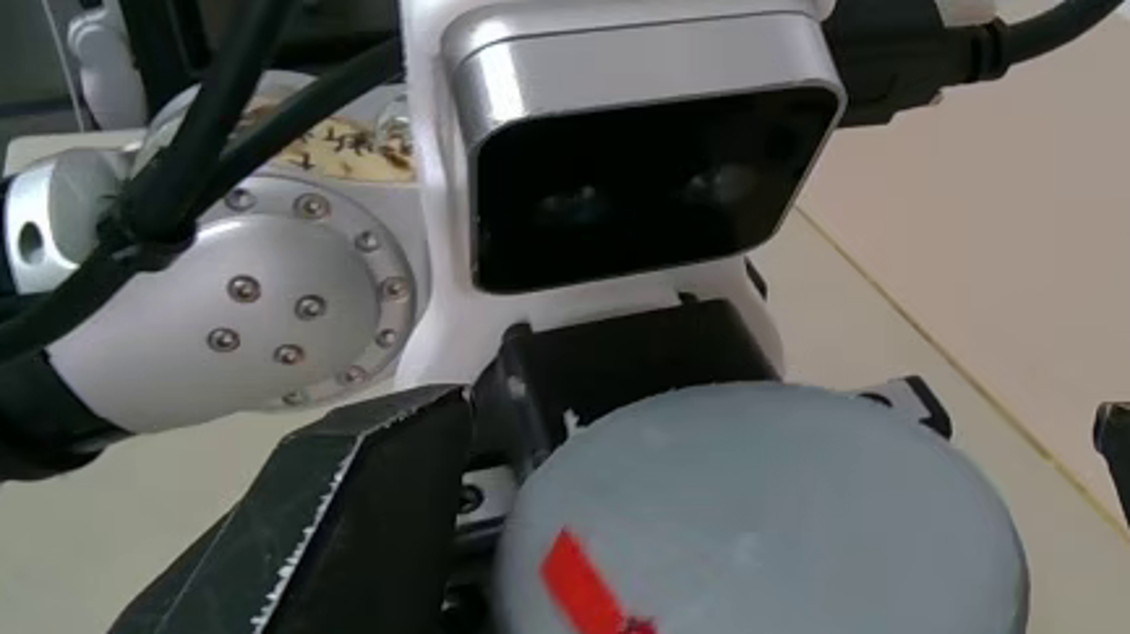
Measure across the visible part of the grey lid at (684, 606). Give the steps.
True size ≈ 4.7 cm
Endpoints: (497, 606), (1026, 606)
Size in pixels = 1026 - 497 = 529 px
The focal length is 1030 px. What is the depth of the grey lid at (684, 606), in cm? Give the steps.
Depth = focal length · true size / size in pixels = 1030 · 4.7 / 529 = 9.2 cm
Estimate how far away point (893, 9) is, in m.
0.13
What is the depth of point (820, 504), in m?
0.10
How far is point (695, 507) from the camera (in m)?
0.10
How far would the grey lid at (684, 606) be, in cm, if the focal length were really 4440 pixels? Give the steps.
Depth = focal length · true size / size in pixels = 4440 · 4.7 / 529 = 39.4 cm
